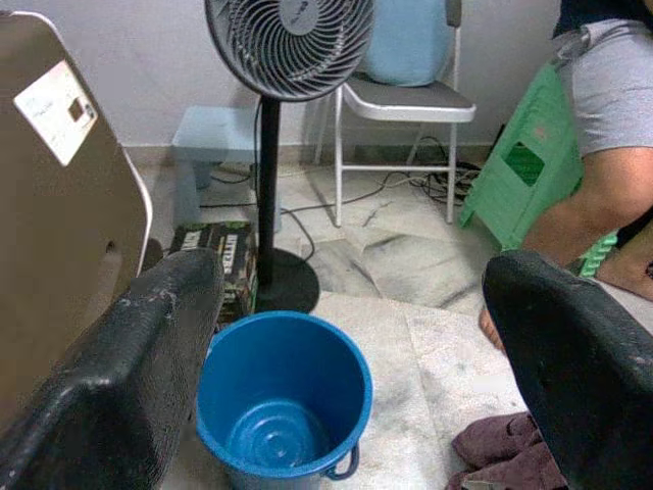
**How much farther away does point (x=378, y=353) sit than point (x=17, y=137)? [cm] A rough figure will do. Format: JSON**
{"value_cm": 74}

**Point (x=50, y=60) is how far from point (x=538, y=175)? [cm] A rough figure will do. Format: JSON**
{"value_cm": 111}

**Find the depth of point (x=598, y=328). [cm] A rough figure will do. Format: JSON**
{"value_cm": 6}

**How far is point (x=538, y=175) from where the picture was taken? [cm] A rough figure will do. Format: JSON**
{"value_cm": 110}

**How far into the scene is point (x=564, y=273), counting from the camera? [cm] A rough figure will do. Format: JSON**
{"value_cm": 8}

**Need depth of point (x=50, y=60) from the camera. [cm] A rough figure will do. Format: JSON**
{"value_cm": 30}

